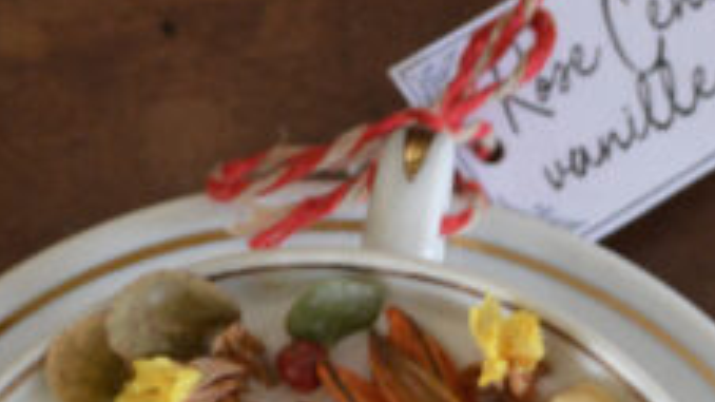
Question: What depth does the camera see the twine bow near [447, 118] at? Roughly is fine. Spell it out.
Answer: Forty-three centimetres.

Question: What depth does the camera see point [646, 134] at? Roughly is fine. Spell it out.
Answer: Forty-eight centimetres.

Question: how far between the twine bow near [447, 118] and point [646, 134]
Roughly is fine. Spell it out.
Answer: Six centimetres.

